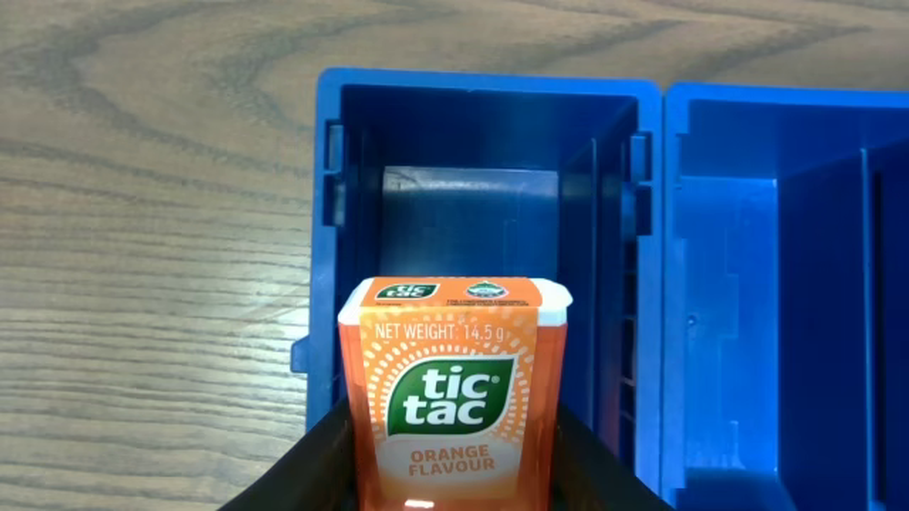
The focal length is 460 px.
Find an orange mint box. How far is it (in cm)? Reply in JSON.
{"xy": [452, 341], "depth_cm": 7.5}
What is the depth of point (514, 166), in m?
0.204
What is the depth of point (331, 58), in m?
0.217
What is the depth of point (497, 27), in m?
0.218
